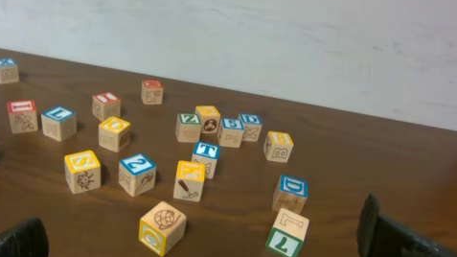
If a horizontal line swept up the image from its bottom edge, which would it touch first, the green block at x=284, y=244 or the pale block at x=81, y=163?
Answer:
the green block
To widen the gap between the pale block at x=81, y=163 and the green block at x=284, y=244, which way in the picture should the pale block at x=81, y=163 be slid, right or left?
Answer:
left
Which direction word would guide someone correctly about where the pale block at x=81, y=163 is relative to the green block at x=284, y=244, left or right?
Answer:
left
